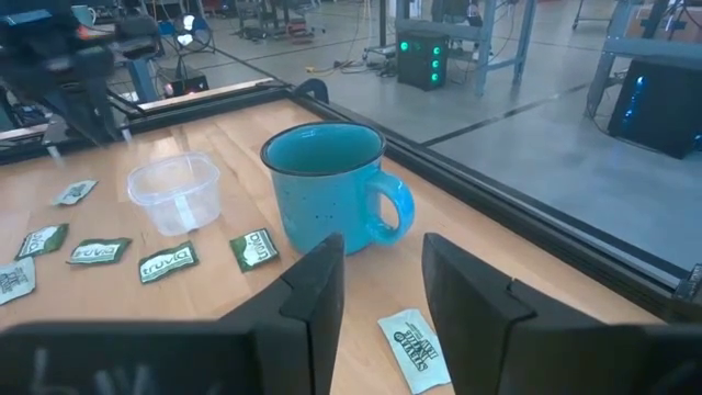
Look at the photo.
**Question:** If the mug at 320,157's image x-coordinate (increasing rightward) were mistakenly reported using the green Truvia packet at 171,259's, would the value be too large or too small?
**Answer:** too small

**Question:** If a bug swapped left and right in a detector, which object would it wrongly call the right one, the mug or the green Truvia packet at 171,259?
**Answer:** the green Truvia packet

**Question:** Which of the green Truvia packet at 171,259 or the mug has the larger y coordinate if y increases downward in the image?
**Answer:** the green Truvia packet

**Question:** If rows were numbered upward starting from the bottom edge, which of the mug or the green Truvia packet at 171,259 would be in a lower-numbered row?
**Answer:** the green Truvia packet

